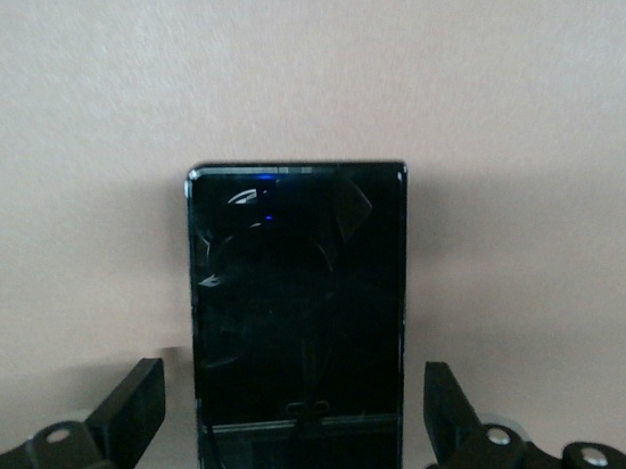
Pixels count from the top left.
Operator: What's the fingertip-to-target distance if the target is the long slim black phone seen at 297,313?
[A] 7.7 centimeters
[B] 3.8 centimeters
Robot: B
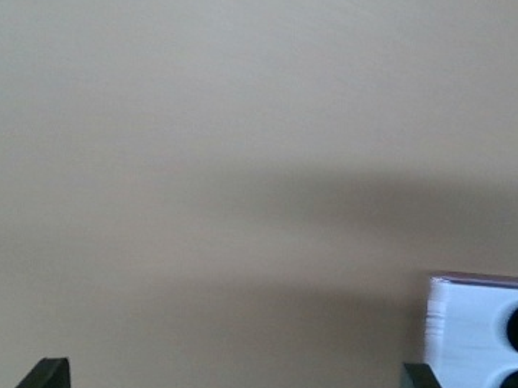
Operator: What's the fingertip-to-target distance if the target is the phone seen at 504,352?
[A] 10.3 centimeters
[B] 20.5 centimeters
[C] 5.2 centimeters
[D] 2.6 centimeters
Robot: B
